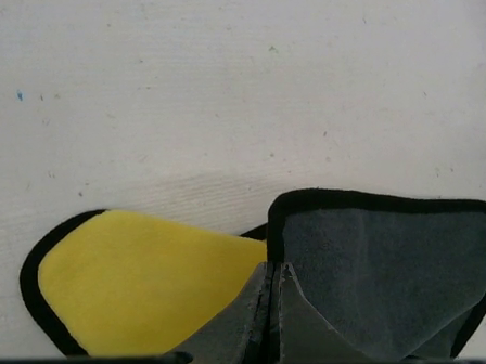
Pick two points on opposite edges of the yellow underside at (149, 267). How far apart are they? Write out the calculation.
Actual span ~ 8.4 cm
Edges: (71, 332), (199, 228)
Span in pixels = sqrt((199 - 71)**2 + (332 - 228)**2) = 165 px
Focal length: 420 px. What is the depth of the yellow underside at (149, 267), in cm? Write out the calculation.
Distance from the camera = focal length * actual span / span in pixels = 420 * 8.4 / 165 = 21.4 cm
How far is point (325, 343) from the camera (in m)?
0.080
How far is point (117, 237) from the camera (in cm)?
23.1
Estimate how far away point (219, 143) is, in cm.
27.2
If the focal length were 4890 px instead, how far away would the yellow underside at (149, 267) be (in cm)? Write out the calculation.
Distance from the camera = focal length * actual span / span in pixels = 4890 * 8.4 / 165 = 248.9 cm
